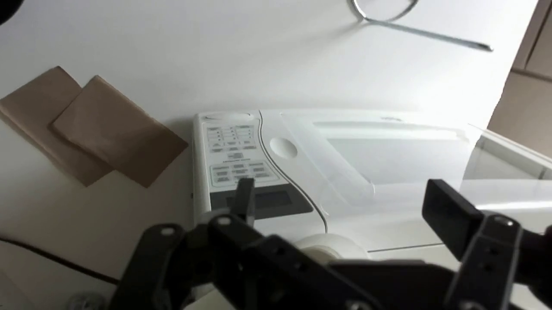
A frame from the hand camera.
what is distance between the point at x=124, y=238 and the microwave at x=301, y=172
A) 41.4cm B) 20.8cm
A
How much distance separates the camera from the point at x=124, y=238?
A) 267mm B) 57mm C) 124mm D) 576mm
D
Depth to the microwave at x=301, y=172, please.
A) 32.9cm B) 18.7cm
A
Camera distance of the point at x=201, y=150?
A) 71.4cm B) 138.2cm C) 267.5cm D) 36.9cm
D
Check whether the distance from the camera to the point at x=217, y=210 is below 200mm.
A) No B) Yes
A
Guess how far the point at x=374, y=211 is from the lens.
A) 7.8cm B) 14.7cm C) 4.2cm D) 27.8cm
D
